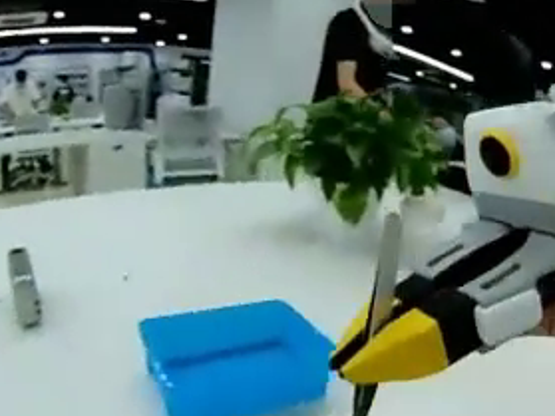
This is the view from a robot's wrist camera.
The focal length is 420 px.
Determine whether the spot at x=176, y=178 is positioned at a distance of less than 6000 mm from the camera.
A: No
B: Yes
B

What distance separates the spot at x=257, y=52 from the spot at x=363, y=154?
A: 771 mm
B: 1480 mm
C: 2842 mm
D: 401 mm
C

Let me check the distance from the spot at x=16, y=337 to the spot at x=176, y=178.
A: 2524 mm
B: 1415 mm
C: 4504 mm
A

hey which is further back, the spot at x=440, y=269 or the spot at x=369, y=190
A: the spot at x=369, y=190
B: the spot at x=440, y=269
A

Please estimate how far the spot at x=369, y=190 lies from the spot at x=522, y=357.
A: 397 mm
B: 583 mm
A

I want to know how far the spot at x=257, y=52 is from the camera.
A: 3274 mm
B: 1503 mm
A

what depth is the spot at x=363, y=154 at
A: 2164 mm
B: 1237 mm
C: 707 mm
C

